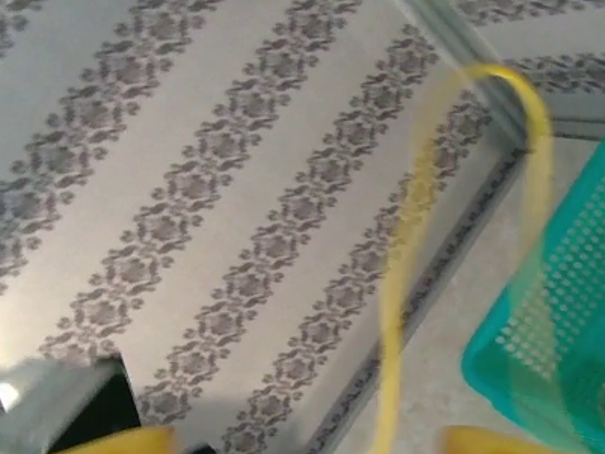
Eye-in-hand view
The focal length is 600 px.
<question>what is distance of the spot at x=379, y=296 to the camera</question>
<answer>84.5 cm</answer>
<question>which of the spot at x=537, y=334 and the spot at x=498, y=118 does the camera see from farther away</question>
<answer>the spot at x=498, y=118</answer>
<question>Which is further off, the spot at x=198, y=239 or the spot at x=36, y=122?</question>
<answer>the spot at x=198, y=239</answer>
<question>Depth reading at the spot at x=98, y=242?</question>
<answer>66.0 cm</answer>
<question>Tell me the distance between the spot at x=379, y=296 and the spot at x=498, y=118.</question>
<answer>30.9 cm</answer>
